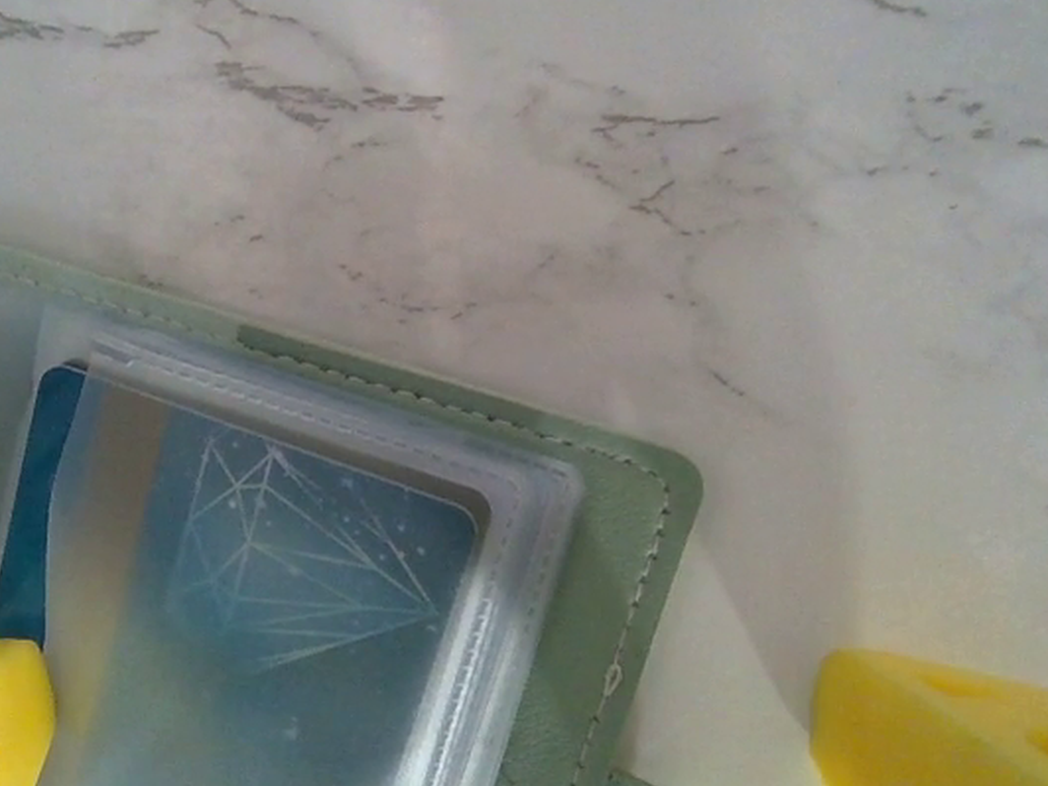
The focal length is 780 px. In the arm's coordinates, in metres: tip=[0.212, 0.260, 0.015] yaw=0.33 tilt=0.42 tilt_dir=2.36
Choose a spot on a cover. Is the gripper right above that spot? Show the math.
Cover: at (615, 560)
Spot straight below the gripper: (432, 685)
Gap right in the image ≈ 0.021 m
Gap up in the image ≈ 0.015 m
Image right, in the arm's axes = (cos(yaw), sin(yaw)) = (cos(0.33), sin(0.33)) = (0.946, 0.324)
Image up, in the arm's axes = (-sin(yaw), cos(yaw)) = (-0.324, 0.946)
Move = gap right × image right + gap up × image up = 0.021 × (0.946, 0.324) + 0.015 × (-0.324, 0.946) = (0.015, 0.021) m
Goal = tip + move = (0.212, 0.260) + (0.015, 0.021) = (0.227, 0.281) m
Length of the move = √(0.015² + 0.021²) = 0.026 m
Lined up (within 0.02 m)? 0.026 ≥ 0.02, so no
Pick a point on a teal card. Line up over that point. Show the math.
Teal card: at (292, 580)
Spot straight below the gripper: (432, 685)
Gap right in the image ≈ -0.017 m
Gap up in the image ≈ 0.013 m
Image right, in the arm's axes = (cos(yaw), sin(yaw)) = (cos(0.33), sin(0.33)) = (0.946, 0.324)
Image up, in the arm's axes = (-sin(yaw), cos(yaw)) = (-0.324, 0.946)
Move = gap right × image right + gap up × image up = -0.017 × (0.946, 0.324) + 0.013 × (-0.324, 0.946) = (-0.020, 0.007) m
Goal = tip + move = (0.212, 0.260) + (-0.020, 0.007) = (0.192, 0.267) m
Length of the move = √((-0.020)² + 0.007²) = 0.021 m
Lined up before moving (within 0.02 m)? 0.021 ≥ 0.02, so no
